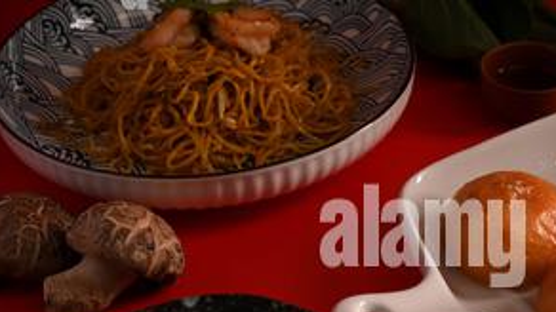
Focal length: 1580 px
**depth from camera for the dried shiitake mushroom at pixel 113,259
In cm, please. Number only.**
75.0

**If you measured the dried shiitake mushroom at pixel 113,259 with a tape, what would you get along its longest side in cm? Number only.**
7.0

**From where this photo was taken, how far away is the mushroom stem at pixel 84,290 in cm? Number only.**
75.9

